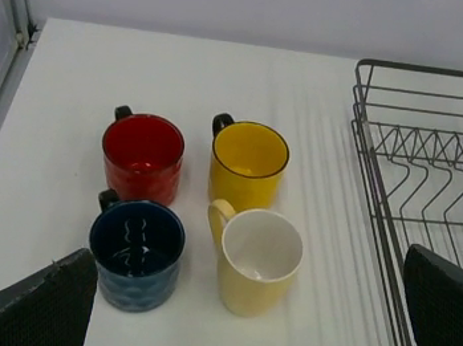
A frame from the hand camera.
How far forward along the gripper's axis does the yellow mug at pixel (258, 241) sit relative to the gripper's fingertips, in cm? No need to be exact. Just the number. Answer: 23
